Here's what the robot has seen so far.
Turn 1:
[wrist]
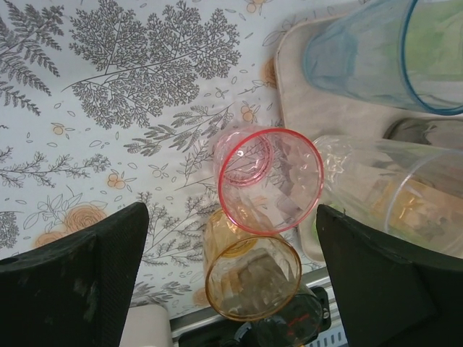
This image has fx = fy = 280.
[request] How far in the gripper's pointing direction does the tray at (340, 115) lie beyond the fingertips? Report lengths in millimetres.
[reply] Approx. 164 millimetres.
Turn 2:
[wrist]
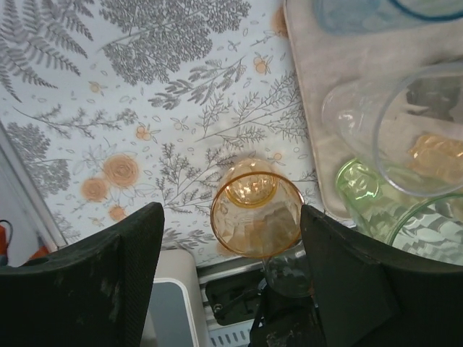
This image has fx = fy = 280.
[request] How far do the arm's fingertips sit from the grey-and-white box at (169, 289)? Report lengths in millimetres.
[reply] Looks like 197 millimetres.
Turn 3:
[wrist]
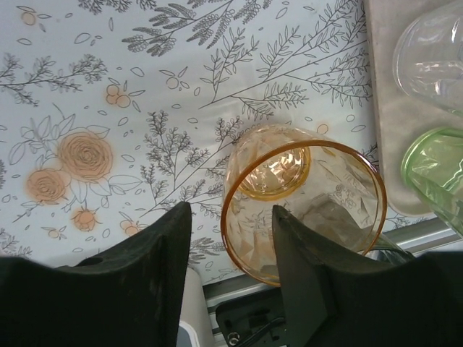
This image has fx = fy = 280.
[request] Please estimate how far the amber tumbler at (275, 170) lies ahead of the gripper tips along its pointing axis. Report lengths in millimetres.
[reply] About 60 millimetres along the axis.
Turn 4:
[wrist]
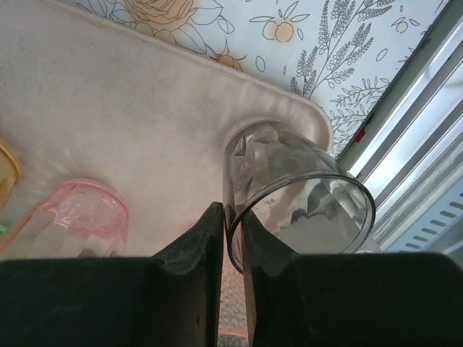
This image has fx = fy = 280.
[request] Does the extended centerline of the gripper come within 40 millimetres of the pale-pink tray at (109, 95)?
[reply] No
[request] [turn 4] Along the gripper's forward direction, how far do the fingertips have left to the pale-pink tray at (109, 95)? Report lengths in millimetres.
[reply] 66 millimetres from the fingertips.
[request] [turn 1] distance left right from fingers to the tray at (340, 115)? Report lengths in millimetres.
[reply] Roughly 117 millimetres right for the tray at (340, 115).
